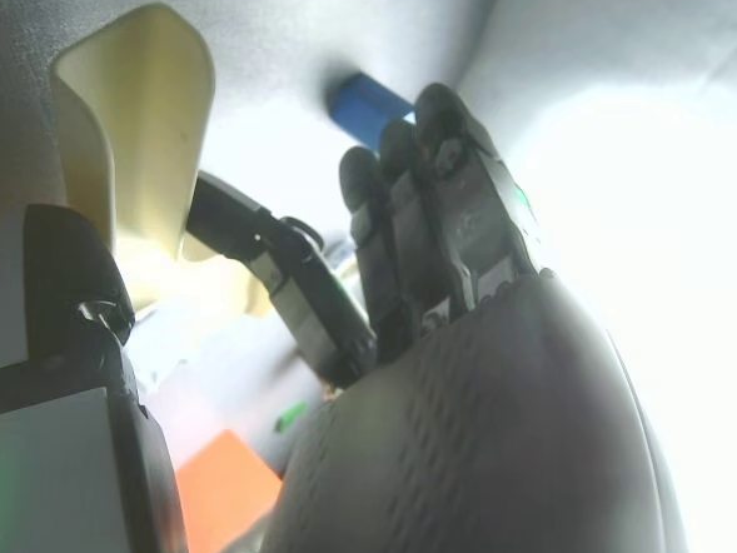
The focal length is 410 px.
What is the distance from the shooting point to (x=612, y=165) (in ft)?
0.893

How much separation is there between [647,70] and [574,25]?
2.01 inches

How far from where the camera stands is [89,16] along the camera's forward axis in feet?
0.355

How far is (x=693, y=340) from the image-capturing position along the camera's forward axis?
29.7 centimetres

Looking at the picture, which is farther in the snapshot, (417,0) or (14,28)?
(417,0)

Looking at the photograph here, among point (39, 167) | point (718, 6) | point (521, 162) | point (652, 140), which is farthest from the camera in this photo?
point (521, 162)

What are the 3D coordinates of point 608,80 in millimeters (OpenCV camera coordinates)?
(147, -120, 248)

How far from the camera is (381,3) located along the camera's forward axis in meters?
0.192

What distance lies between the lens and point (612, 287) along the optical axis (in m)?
0.322

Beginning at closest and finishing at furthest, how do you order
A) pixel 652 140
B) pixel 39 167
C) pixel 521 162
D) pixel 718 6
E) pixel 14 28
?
pixel 14 28
pixel 39 167
pixel 718 6
pixel 652 140
pixel 521 162

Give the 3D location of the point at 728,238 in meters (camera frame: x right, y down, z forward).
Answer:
(0.224, -0.024, 0.244)

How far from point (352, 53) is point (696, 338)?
12.24 inches

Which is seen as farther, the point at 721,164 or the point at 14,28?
the point at 721,164

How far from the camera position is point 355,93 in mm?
209

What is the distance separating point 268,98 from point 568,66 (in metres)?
0.197

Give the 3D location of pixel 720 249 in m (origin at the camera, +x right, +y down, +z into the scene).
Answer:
(0.225, -0.017, 0.252)

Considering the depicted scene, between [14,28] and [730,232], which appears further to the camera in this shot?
[730,232]

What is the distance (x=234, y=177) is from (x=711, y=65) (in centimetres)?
24.9

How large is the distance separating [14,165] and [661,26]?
0.292 metres

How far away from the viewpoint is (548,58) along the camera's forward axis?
26.6 cm

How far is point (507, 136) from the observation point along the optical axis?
0.316m

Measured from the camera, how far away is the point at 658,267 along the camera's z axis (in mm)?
286

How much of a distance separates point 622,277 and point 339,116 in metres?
0.247
